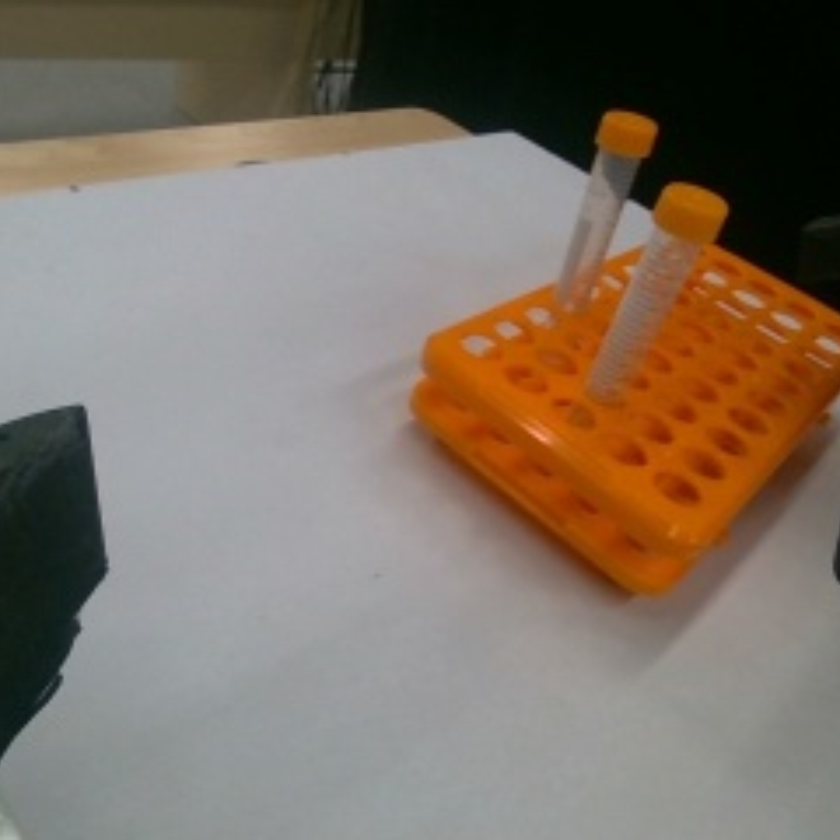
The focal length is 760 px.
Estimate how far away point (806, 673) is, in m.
0.276
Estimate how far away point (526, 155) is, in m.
0.620
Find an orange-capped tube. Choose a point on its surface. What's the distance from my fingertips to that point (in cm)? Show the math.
Where the fingertips would meet: at (452, 470), depth: about 11.4 cm
Orange-capped tube: at (628, 131), depth: about 28.8 cm
Ahead = object depth - fingertip depth = 28.8 - 11.4 = 17.4 cm
Right of the fingertips: about 8.2 cm
Down from the fingertips: about -11.7 cm
Distance = sqrt(ahead^2 + right^2 + down^2) = sqrt(17.4^2 + 8.2^2 + (-11.7)^2) = 22.5 cm
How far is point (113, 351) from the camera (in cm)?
31.8
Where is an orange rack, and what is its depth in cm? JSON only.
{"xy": [638, 474], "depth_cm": 26.0}
